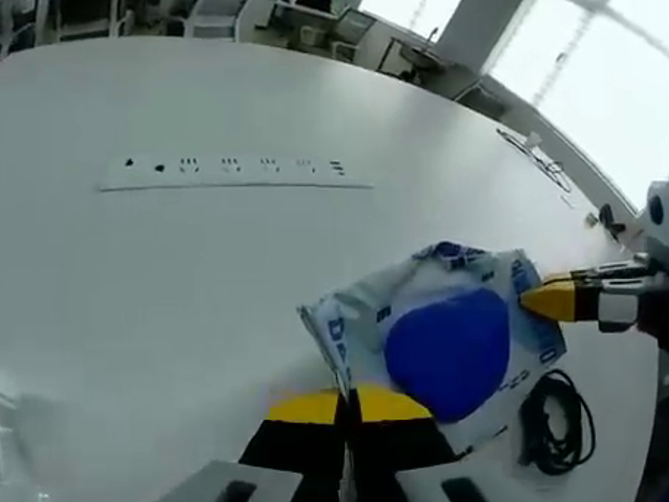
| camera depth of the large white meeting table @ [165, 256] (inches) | 7.7 |
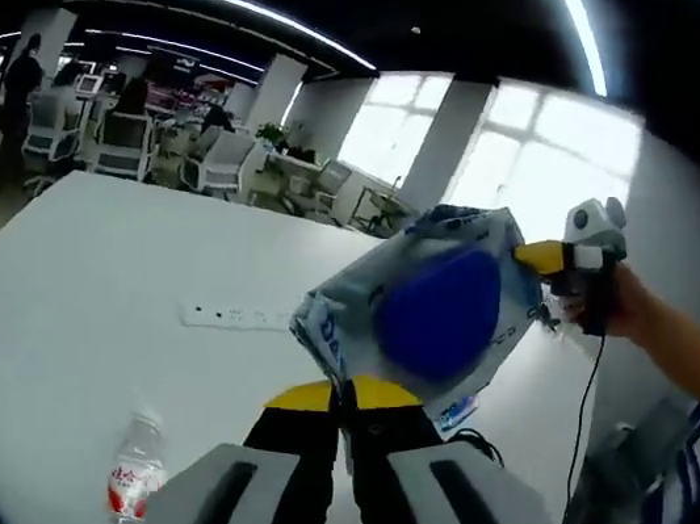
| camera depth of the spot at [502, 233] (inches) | 8.0 |
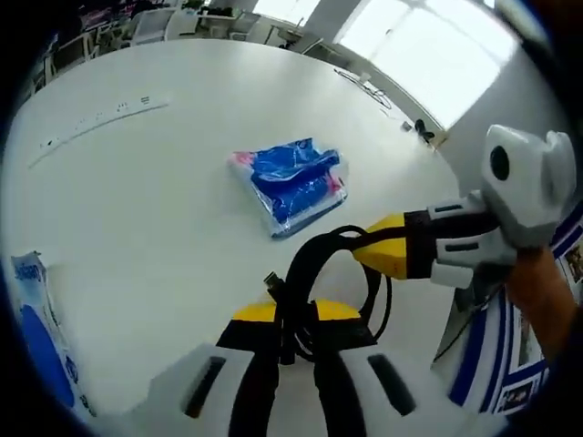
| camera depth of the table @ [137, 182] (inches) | 5.6 |
